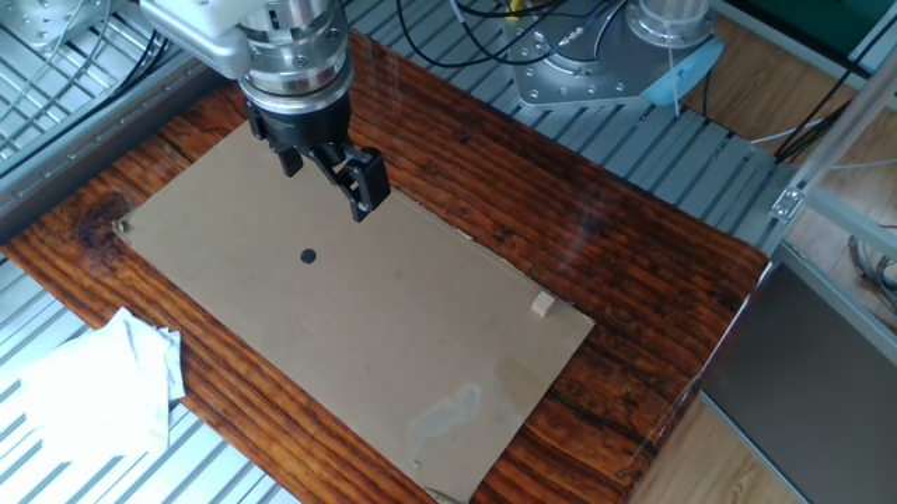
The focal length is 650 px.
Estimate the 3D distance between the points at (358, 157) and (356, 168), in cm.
1.0
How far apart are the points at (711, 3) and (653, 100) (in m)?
0.150
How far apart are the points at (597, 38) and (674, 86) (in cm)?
13.2
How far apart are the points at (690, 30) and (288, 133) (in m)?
0.551
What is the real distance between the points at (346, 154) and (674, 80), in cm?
51.1
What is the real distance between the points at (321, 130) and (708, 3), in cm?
52.7
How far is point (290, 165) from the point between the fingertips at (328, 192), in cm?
4.6
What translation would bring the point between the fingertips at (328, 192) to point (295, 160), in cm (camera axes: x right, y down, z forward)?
-3.4, -3.2, 0.1
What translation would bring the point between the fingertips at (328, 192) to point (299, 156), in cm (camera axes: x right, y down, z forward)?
-3.0, -3.7, 0.3
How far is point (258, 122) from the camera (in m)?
0.602
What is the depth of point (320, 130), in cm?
52.3
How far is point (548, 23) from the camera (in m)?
0.989
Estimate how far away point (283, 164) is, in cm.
64.1
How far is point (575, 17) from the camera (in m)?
0.927
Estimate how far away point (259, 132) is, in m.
0.616
